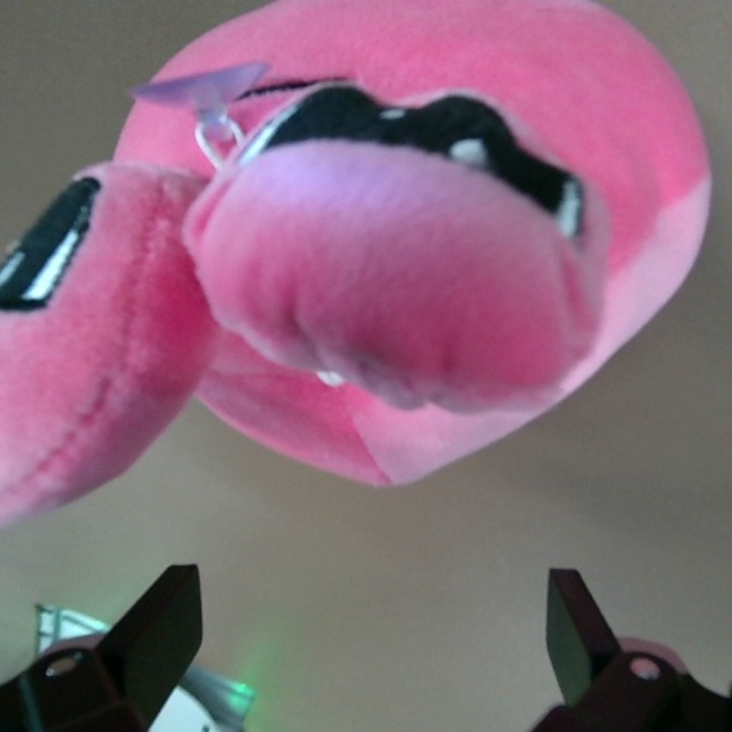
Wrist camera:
Query: Distance of the toy at (414, 229) from the gripper fingertips?
Result: 12.2 cm
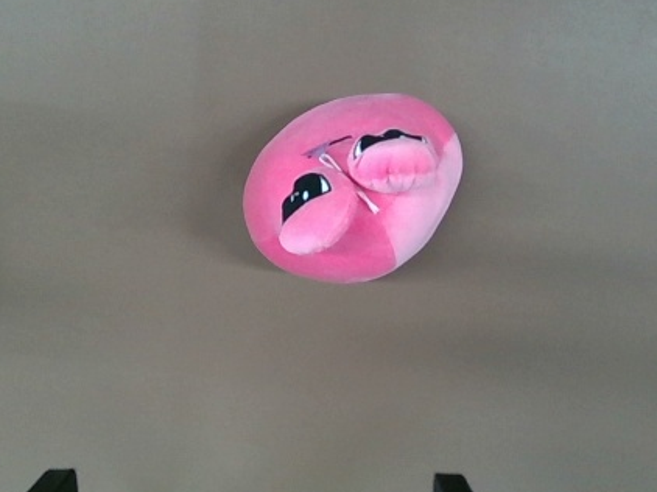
Query: Distance of the toy at (349, 192) from the gripper fingertips?
Result: 25.1 cm
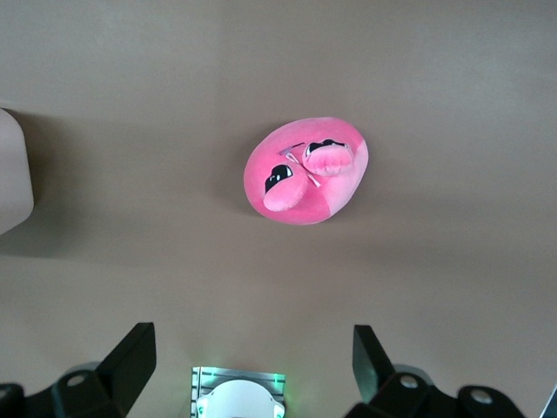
Query: Distance of the toy at (305, 170) from the gripper fingertips?
Result: 25.8 cm
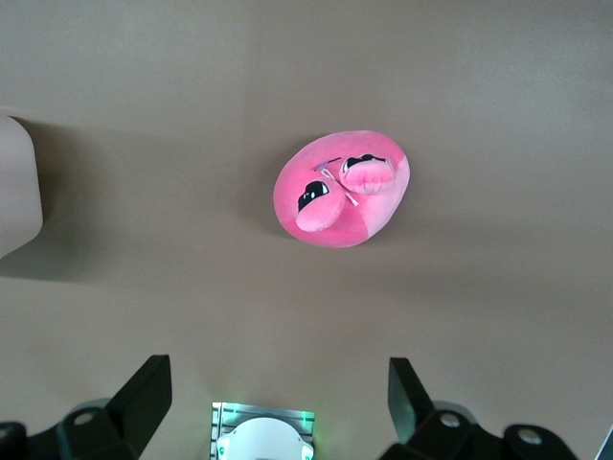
Query: Distance of the toy at (339, 191) from the gripper fingertips?
Result: 24.8 cm
